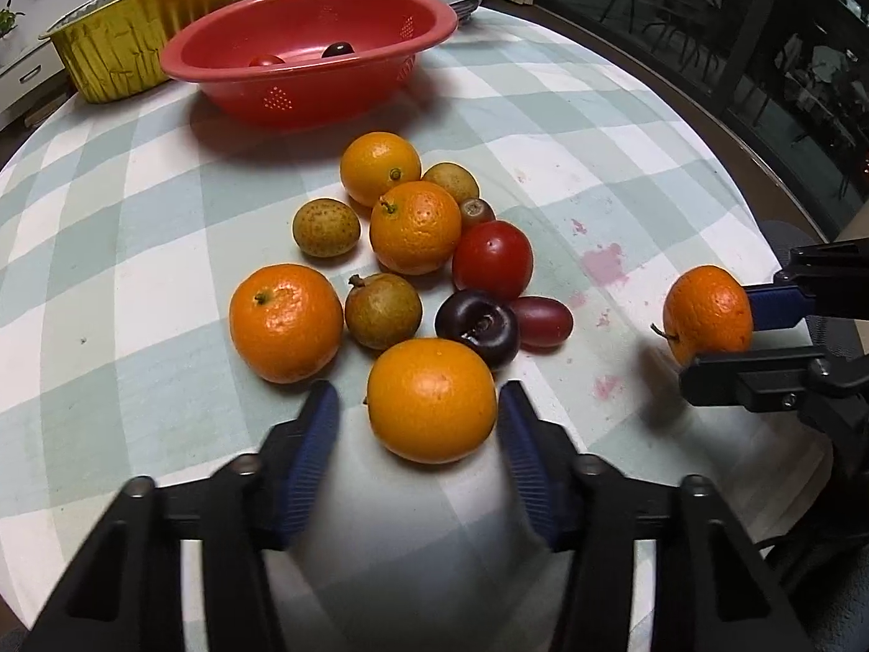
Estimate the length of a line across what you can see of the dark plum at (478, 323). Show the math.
Real size ≈ 2.9 cm
Endpoints: (443, 303), (518, 347)
Apparent size = sqrt((518 - 443)^2 + (347 - 303)^2) = 87 px
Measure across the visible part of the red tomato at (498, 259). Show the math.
Real size ≈ 3.1 cm
Endpoints: (455, 249), (533, 268)
Apparent size = sqrt((533 - 455)^2 + (268 - 249)^2) = 80 px
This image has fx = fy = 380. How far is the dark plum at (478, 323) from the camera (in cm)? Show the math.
Distance from the camera = focal length * real size / apparent size = 380 * 2.9 / 87 = 12.7 cm
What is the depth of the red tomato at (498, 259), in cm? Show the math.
Distance from the camera = focal length * real size / apparent size = 380 * 3.1 / 80 = 14.7 cm
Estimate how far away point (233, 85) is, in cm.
15.7
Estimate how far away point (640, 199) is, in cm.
20.4
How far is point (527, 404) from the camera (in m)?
0.11
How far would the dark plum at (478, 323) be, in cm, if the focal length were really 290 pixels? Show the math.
Distance from the camera = focal length * real size / apparent size = 290 * 2.9 / 87 = 9.7 cm
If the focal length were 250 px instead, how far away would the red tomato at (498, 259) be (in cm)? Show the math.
Distance from the camera = focal length * real size / apparent size = 250 * 3.1 / 80 = 9.7 cm
